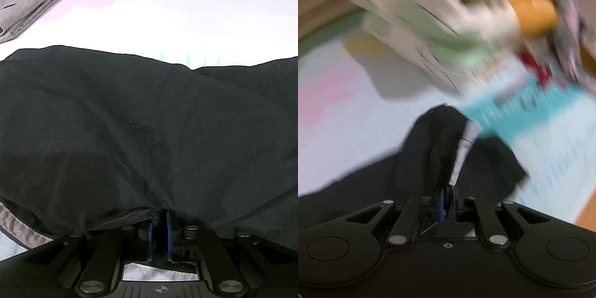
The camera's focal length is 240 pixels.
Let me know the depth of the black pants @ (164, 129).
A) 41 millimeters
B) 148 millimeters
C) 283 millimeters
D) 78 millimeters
B
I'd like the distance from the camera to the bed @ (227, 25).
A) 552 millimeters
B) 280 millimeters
B
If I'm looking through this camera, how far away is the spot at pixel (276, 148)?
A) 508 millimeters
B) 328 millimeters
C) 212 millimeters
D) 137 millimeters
D
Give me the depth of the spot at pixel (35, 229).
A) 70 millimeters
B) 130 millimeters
B
